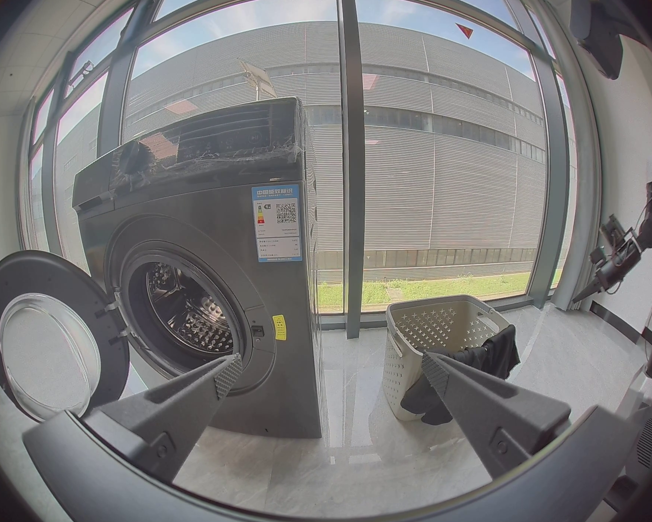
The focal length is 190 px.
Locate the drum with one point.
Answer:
[183, 309]

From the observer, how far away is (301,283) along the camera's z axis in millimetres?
303

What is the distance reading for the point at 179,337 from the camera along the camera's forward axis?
457 millimetres

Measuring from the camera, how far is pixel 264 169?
0.245 m

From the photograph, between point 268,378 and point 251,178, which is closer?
point 251,178

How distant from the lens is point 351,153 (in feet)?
2.302

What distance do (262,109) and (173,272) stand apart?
2.239 feet

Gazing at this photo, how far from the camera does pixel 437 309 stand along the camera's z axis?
26.03 inches

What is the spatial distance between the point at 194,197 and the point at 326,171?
0.698 meters

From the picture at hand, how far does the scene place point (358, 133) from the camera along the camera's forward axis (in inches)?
26.65

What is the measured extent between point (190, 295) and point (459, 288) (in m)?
1.432

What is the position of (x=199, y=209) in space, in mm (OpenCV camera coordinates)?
(-196, -80, 261)

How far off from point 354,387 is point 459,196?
3.518 feet

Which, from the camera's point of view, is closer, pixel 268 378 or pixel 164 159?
pixel 164 159

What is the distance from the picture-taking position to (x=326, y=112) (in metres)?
0.751

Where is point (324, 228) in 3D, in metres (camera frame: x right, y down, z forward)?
(-0.005, -0.158, 0.939)

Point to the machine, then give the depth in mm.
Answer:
[216,196], 255 mm

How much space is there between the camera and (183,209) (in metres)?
0.260

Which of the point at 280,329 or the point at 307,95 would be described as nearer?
the point at 280,329
